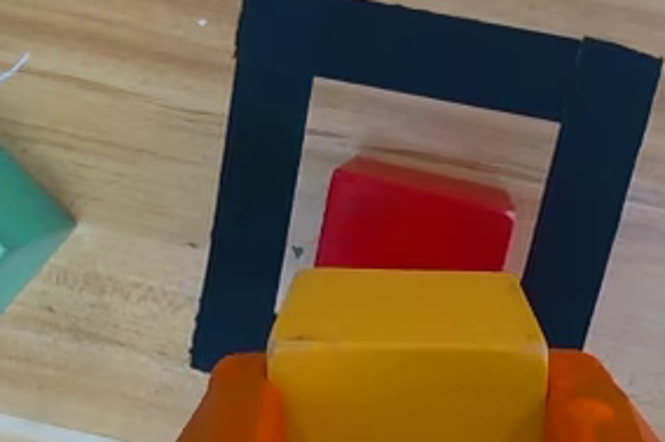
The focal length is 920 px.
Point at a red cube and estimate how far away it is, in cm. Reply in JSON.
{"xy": [417, 218], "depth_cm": 19.3}
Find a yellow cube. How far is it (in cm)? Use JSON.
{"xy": [403, 429], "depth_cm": 13.4}
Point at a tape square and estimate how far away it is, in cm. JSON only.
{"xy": [251, 178], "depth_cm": 23.7}
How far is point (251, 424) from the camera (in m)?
0.12
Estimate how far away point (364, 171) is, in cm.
20.1
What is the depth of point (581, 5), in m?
0.22
